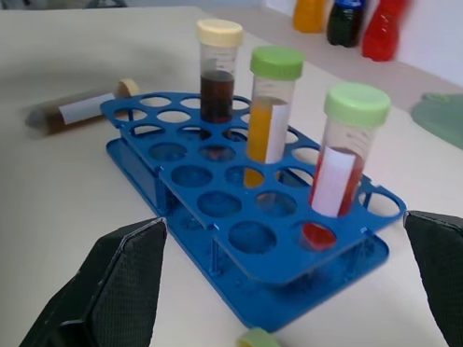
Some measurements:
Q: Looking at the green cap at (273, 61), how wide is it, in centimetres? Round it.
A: Somewhere near 3 centimetres.
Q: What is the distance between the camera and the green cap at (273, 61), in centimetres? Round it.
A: Around 23 centimetres.
